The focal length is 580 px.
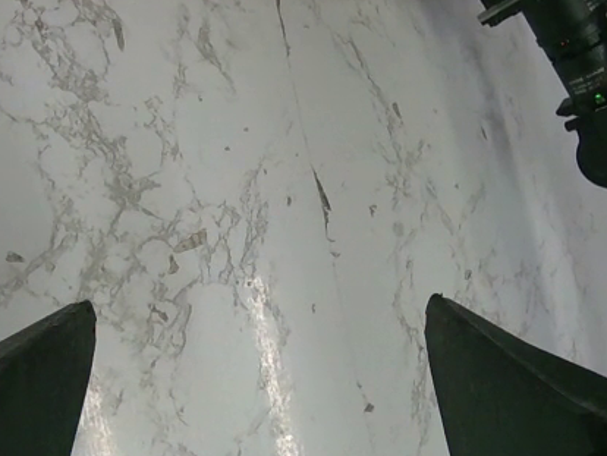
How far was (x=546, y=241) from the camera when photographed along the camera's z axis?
2.071 feet

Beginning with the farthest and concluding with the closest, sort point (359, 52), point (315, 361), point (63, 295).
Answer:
1. point (359, 52)
2. point (315, 361)
3. point (63, 295)

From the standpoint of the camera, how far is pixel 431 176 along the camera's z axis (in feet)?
1.718

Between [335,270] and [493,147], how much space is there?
262 mm

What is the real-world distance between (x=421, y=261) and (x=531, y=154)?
0.769 ft

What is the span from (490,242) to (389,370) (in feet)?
0.616

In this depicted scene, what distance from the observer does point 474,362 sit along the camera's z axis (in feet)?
0.382

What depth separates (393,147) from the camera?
49.8 centimetres

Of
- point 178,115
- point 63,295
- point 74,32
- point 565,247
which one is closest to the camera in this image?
point 63,295

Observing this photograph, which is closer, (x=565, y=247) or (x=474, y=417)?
(x=474, y=417)

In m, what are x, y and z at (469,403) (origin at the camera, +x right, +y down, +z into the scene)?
(0.034, 0.036, 0.118)

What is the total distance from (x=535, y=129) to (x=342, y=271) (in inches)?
13.78

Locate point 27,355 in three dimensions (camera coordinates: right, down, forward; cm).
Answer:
(-5.1, 2.4, 10.3)

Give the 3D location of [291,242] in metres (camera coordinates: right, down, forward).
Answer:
(-0.009, 0.011, 0.410)

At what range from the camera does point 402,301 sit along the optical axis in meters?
0.472

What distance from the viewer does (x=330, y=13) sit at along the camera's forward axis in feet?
1.567

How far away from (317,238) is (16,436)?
336 mm

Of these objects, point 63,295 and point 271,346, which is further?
point 271,346

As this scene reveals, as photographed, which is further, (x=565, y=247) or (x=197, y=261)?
(x=565, y=247)

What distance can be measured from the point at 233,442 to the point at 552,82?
57.2 centimetres

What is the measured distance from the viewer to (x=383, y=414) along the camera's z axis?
17.24 inches

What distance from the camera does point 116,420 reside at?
31.0cm

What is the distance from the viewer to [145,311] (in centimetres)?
33.2
